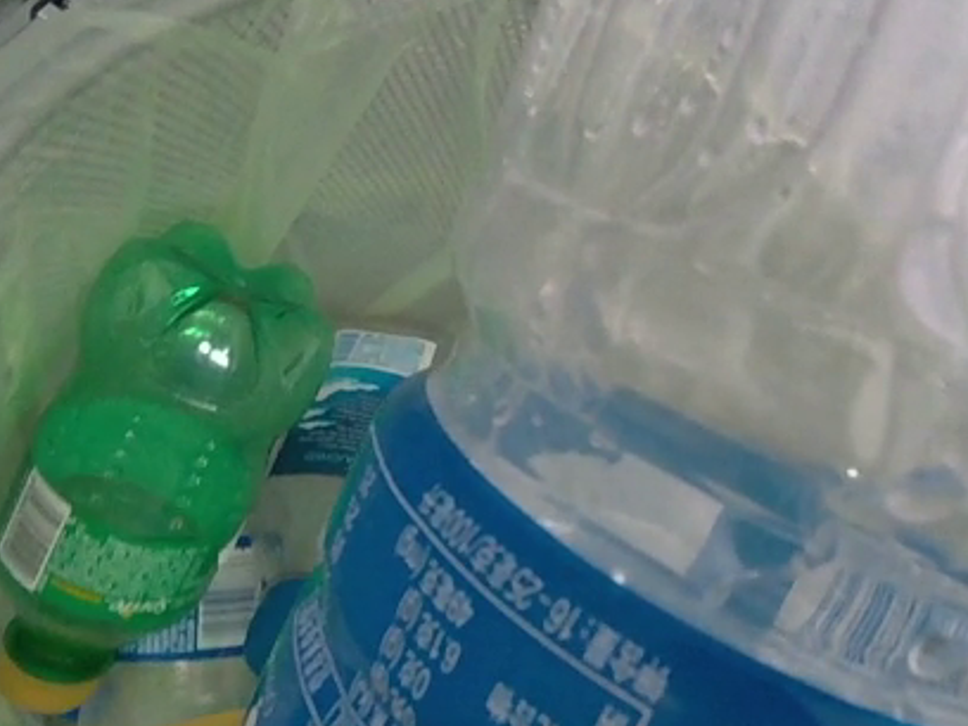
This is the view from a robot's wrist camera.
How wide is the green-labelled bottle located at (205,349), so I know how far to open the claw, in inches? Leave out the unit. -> 2.3
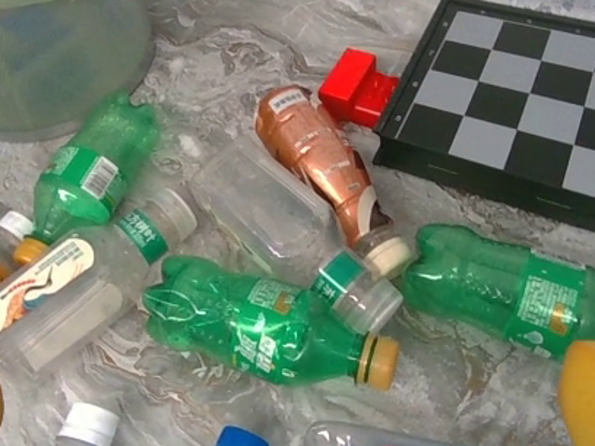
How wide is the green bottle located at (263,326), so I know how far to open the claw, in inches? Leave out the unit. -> 2.2
